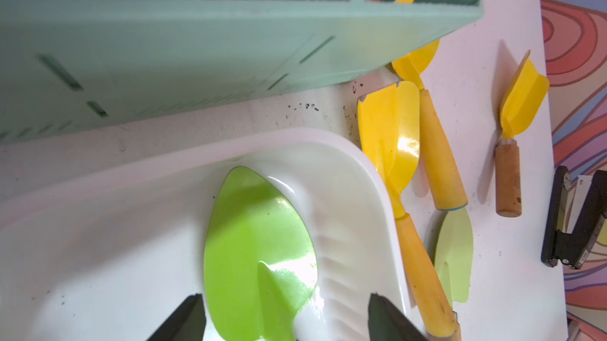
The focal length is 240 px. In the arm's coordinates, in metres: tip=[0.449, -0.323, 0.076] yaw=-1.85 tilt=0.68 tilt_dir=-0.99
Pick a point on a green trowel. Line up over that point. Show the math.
Green trowel: pixel (261, 274)
Spot straight below the gripper: (243, 268)
Error right in the image ≈ 0.011 m
Error up in the image ≈ -0.005 m
Image right, in the arm's axes = (cos(yaw), sin(yaw)) = (cos(-1.85), sin(-1.85)) = (-0.276, -0.961)
Image up, in the arm's axes = (-sin(yaw), cos(yaw)) = (0.961, -0.276)
Move = error right × image right + error up × image up = 0.011 × (-0.276, -0.961) + (-0.005) × (0.961, -0.276) = (-0.008, -0.009) m
Target = tip + move = (0.449, -0.323) + (-0.008, -0.009) = (0.441, -0.332) m
Length of the move = √((-0.008)² + (-0.009)²) = 0.012 m
Already lined up (within 0.02 m)? 0.012 < 0.02, so yes
